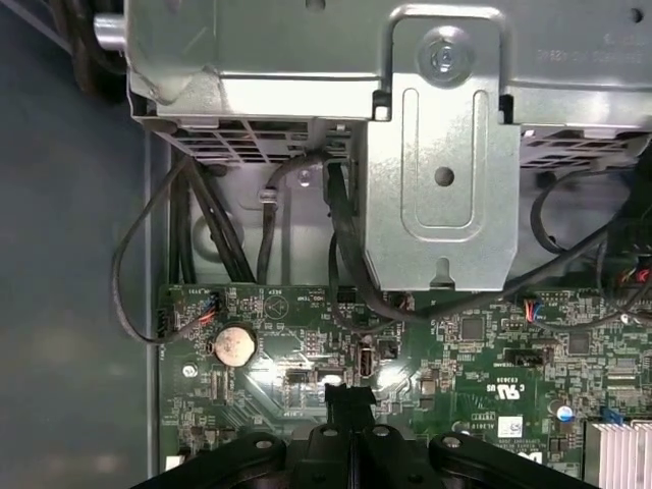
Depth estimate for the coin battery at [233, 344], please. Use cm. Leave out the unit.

20.2

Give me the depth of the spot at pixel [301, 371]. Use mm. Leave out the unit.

210

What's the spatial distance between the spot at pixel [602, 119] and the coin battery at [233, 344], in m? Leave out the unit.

0.179

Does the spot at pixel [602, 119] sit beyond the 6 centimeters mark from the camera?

Yes.

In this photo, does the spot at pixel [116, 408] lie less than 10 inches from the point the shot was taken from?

Yes.

